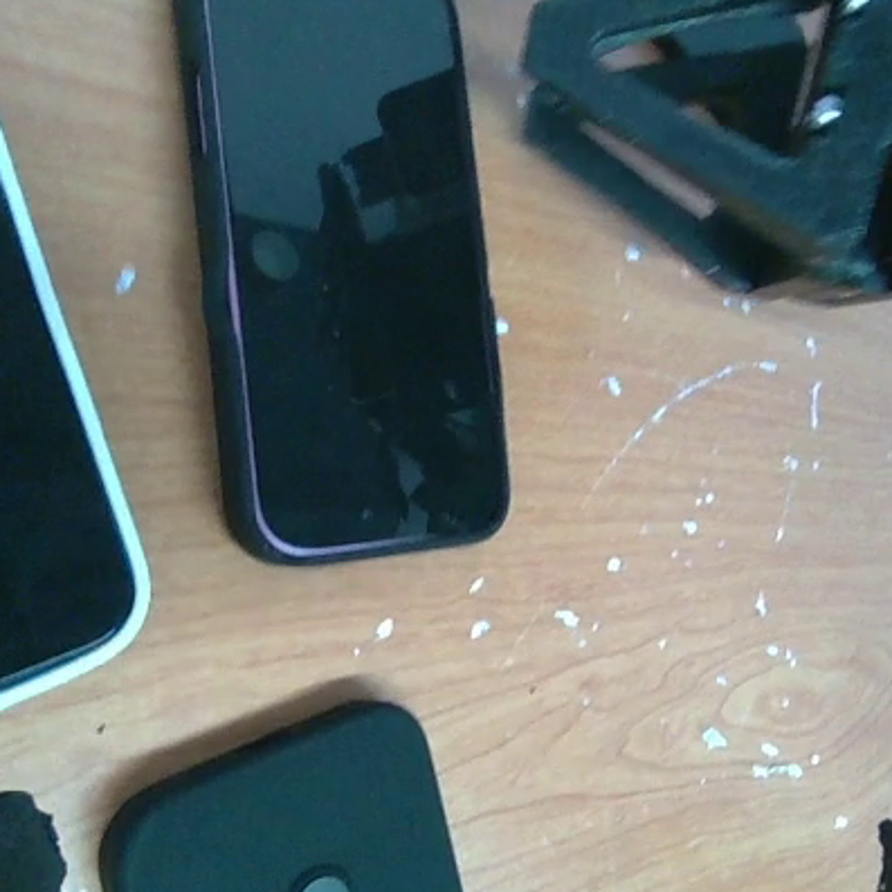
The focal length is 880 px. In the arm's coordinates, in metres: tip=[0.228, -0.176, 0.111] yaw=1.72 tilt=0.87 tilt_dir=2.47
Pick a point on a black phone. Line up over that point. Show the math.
Black phone: pixel (360, 320)
Spot straight below the gripper: (127, 747)
Gap right in the picture ≈ 0.044 m
Gap up in the picture ≈ 0.093 m
Picture right, in the arm's axes = (cos(yaw), sin(yaw)) = (cos(1.72), sin(1.72)) = (-0.149, 0.989)
Picture up, in the arm's axes = (-sin(yaw), cos(yaw)) = (-0.989, -0.149)
Move = gap right × picture right + gap up × picture up = 0.044 × (-0.149, 0.989) + 0.093 × (-0.989, -0.149) = (-0.099, 0.030) m
Target = tip + move = (0.228, -0.176) + (-0.099, 0.030) = (0.129, -0.146) m
Length of the move = √((-0.099)² + 0.030²) = 0.103 m
Lined up before moving (within 0.02 m)? 0.103 ≥ 0.02, so no
